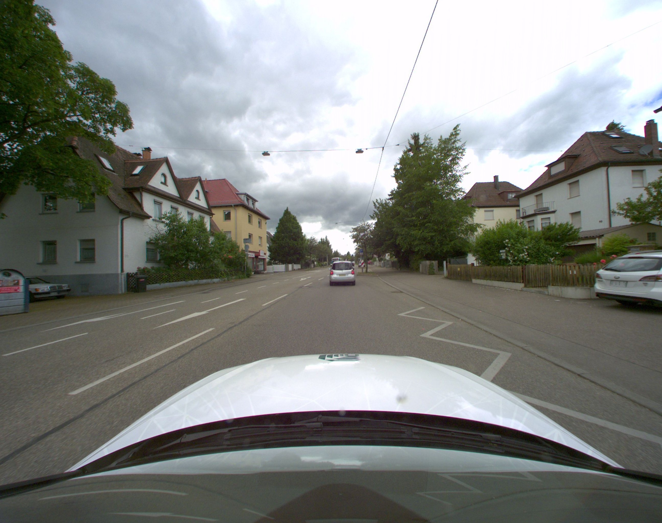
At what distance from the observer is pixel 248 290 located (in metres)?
15.1

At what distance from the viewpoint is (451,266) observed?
16801 millimetres

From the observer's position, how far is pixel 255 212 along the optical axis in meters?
36.2

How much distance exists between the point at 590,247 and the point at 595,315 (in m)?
13.4

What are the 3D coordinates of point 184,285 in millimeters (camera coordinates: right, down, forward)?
(-11210, 1860, 18388)

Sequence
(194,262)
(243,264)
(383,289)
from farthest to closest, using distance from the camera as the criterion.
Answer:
(243,264) → (194,262) → (383,289)

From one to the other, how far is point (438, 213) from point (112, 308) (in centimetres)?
2233

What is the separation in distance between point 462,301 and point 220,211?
3195 cm

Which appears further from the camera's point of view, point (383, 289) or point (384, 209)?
point (384, 209)

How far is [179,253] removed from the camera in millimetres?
17472

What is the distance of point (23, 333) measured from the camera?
6742 millimetres

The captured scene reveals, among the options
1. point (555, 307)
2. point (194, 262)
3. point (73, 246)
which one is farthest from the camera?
point (194, 262)

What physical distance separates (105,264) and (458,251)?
28416 millimetres

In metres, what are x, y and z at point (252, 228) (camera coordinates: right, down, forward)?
(-12.04, -4.52, 35.87)

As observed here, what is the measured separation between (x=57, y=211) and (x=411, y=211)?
26787mm

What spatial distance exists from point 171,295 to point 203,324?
971cm

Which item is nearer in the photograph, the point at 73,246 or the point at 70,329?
the point at 70,329

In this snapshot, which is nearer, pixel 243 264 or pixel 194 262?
pixel 194 262

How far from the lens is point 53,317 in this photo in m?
8.64

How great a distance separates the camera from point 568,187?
23630mm

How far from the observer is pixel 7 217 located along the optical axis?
43.2 feet

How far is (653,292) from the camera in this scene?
5660mm

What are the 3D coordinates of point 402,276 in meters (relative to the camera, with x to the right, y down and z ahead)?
(5.76, 1.41, 21.41)
